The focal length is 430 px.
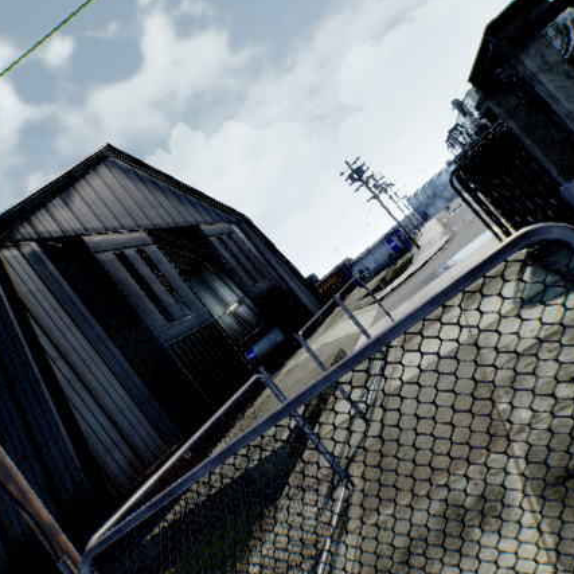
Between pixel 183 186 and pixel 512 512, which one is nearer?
pixel 512 512

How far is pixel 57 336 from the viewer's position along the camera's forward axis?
14.6 metres

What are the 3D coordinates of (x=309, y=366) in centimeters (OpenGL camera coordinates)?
(91, -320, -1759)

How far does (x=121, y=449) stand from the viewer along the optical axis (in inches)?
544

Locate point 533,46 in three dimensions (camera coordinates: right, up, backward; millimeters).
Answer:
(2723, 2672, -4680)

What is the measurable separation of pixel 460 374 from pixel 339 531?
318 cm

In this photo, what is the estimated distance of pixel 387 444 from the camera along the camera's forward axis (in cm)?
686

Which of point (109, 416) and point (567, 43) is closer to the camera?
point (567, 43)

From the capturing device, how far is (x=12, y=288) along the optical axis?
14421mm

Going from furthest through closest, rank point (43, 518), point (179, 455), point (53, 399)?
point (53, 399)
point (43, 518)
point (179, 455)

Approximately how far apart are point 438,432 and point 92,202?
66.1 ft

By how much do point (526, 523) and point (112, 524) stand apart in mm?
3308

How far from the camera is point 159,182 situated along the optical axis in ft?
93.1

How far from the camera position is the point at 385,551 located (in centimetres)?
458

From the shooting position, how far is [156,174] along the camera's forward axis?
28.7 m

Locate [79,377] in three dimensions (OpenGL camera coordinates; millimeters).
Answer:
(-6857, -2959, -14331)

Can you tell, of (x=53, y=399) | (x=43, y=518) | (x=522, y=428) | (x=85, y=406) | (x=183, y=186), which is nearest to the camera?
(x=522, y=428)

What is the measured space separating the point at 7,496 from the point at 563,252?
55.0 ft

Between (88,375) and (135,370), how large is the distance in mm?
1859

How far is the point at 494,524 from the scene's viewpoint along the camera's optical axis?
381 cm

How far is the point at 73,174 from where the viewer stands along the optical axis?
821 inches

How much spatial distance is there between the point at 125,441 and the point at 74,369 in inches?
115

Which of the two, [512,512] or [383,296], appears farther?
[383,296]
